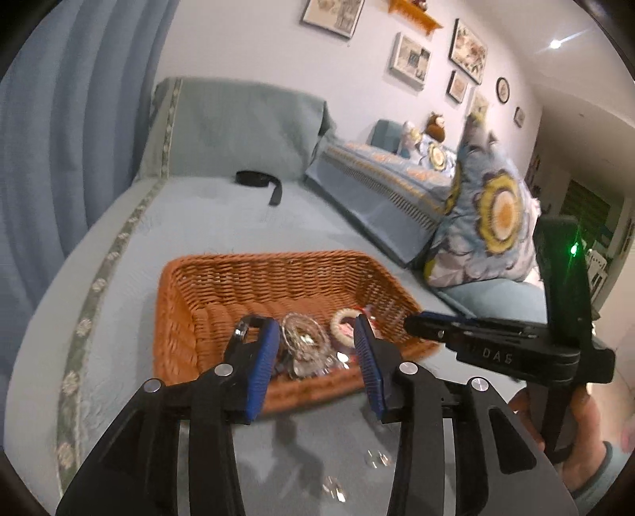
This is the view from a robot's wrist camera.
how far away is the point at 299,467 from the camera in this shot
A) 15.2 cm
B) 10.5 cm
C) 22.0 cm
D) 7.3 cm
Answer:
A) 15.2 cm
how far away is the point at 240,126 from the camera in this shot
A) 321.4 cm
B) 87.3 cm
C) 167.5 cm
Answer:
B) 87.3 cm
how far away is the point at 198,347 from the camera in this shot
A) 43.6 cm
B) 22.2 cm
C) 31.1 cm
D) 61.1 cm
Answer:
B) 22.2 cm
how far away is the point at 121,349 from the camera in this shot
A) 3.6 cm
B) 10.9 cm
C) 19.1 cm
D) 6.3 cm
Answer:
C) 19.1 cm
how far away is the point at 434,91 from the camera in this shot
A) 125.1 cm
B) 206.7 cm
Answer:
A) 125.1 cm
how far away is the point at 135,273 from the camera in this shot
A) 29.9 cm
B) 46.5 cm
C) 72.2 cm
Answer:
A) 29.9 cm
